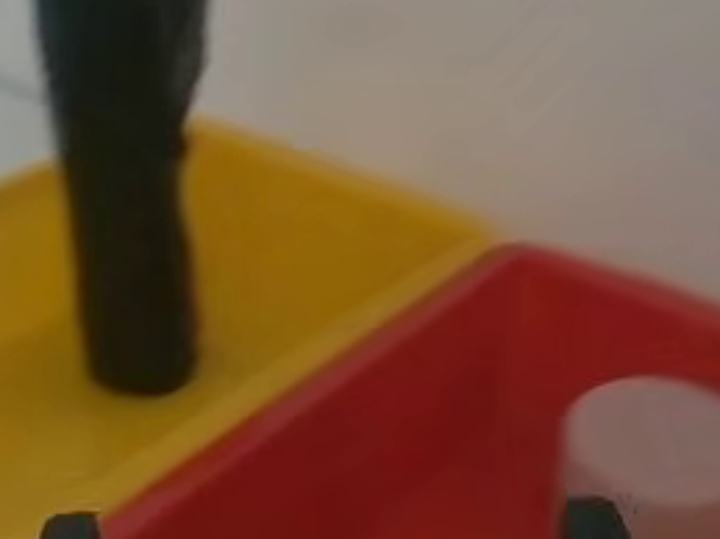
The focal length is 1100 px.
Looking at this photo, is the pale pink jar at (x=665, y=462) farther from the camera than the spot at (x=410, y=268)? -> No.
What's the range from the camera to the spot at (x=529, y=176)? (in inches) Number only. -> 18.5
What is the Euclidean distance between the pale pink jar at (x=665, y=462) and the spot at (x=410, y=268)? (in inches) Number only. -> 6.5
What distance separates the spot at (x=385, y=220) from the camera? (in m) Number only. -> 0.426
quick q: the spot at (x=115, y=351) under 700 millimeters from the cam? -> Yes.
